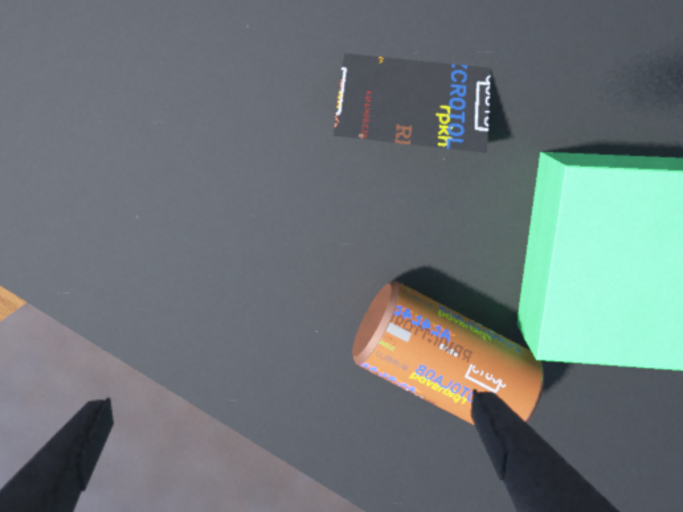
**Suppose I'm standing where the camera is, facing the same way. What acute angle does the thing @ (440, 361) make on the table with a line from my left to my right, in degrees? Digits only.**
28

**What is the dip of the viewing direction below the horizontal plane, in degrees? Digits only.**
71

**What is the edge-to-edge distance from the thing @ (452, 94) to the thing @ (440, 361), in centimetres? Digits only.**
10

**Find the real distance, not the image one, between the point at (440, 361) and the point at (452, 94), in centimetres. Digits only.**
18

